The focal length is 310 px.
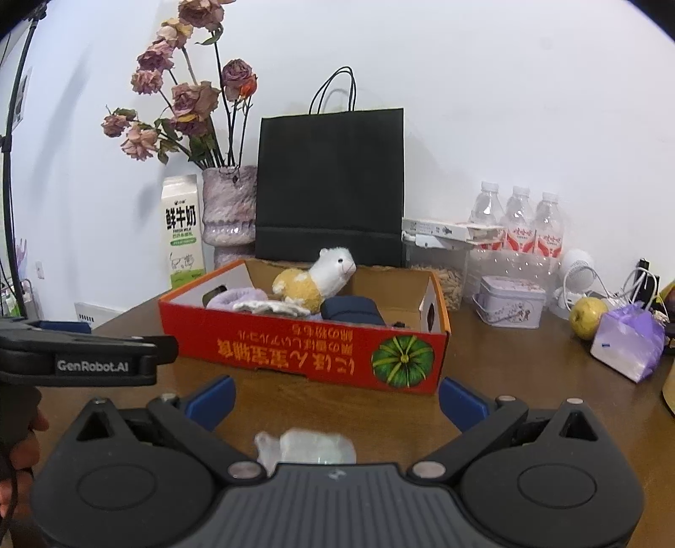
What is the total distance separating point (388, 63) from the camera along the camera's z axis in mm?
474

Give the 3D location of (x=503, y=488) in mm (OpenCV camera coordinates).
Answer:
(31, 35, 46)

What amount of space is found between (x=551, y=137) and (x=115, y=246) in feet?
3.86

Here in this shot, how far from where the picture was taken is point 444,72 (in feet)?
1.49

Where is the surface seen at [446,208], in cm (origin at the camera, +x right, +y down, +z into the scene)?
(20.4, -18.2, 55.1)

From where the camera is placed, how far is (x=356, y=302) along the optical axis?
406 millimetres

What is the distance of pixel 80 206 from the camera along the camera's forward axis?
0.79 m

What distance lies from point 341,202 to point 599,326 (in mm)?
442

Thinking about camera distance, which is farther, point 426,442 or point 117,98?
point 117,98

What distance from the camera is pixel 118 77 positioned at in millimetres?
593

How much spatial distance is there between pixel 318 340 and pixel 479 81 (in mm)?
562

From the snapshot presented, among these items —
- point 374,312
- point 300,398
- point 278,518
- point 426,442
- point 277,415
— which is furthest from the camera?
point 374,312

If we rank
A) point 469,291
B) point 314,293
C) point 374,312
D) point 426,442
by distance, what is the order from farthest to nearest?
1. point 469,291
2. point 314,293
3. point 374,312
4. point 426,442

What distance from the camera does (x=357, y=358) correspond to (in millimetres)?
298

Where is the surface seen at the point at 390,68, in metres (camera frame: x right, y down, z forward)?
(0.100, -0.458, 0.477)

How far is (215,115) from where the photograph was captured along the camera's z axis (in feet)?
1.80

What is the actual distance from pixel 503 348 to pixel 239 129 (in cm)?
65.9

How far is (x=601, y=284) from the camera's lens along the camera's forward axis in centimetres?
43.5

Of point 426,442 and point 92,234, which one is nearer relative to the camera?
point 426,442

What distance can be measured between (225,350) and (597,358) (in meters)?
0.50

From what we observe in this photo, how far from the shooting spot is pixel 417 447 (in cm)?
23.2

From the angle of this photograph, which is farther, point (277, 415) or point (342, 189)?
point (342, 189)

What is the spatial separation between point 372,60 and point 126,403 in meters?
0.69
